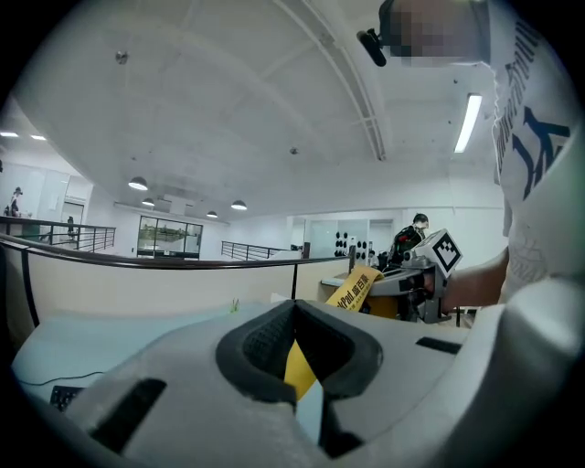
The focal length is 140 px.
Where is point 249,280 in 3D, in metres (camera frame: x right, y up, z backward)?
(-0.292, -0.339, -0.903)

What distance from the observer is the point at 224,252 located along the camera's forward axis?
240.98 inches

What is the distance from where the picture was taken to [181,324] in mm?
456

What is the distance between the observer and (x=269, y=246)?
5404 millimetres

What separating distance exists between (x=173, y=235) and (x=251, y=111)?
6486mm

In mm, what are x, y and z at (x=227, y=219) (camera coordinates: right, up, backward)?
(-2986, 539, -6077)

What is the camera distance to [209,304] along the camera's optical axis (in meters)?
0.68

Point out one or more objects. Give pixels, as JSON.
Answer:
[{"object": "yellow sheet", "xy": [301, 363]}]

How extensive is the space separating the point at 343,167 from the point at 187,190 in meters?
6.21

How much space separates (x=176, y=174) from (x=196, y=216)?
2.10 metres

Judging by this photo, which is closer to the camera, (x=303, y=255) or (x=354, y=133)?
(x=354, y=133)

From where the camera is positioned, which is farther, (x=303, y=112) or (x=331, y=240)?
(x=331, y=240)

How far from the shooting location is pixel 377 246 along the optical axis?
460.9 cm

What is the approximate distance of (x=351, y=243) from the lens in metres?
4.97

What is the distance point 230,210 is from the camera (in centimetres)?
613.8

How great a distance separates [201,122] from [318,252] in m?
5.71

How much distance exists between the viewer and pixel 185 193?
502.3 cm
